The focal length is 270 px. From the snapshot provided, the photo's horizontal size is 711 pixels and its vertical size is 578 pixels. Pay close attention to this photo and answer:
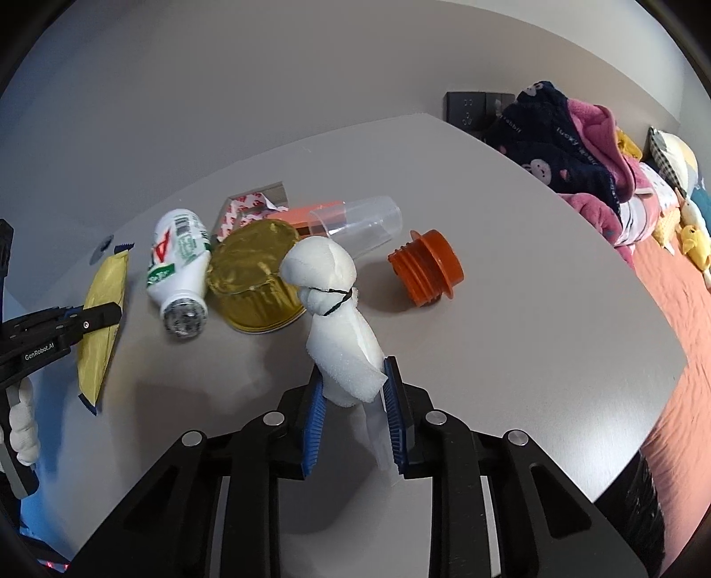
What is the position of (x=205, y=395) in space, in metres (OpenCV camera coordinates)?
(-0.097, 0.062, 0.149)

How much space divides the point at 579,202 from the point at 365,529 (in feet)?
1.310

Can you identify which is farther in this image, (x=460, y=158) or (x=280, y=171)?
(x=280, y=171)

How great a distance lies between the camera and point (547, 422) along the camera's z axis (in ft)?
0.366

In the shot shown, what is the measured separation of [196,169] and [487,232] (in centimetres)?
39.5

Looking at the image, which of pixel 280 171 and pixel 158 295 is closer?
pixel 158 295

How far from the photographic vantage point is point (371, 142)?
1.031ft

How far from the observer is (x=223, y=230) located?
0.636 ft

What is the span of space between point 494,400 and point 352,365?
8.6cm

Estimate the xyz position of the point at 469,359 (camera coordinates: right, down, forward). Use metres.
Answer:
(0.064, 0.034, 0.142)

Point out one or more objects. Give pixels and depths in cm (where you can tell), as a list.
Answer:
- black band (346, 296)
- orange cap (429, 267): 14.0 cm
- white plastic bottle (180, 267): 17.5 cm
- gold foil lid (253, 280): 15.1 cm
- orange card (302, 217): 20.3 cm
- clear cup (360, 222)

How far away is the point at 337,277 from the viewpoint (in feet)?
0.333

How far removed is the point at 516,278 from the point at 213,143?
15.98 inches

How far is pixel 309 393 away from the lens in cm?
8.9

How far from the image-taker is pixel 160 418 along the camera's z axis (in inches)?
5.52

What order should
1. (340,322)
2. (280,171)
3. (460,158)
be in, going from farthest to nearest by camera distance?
(280,171)
(460,158)
(340,322)

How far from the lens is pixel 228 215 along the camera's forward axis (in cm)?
20.3

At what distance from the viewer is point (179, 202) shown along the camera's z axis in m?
0.310
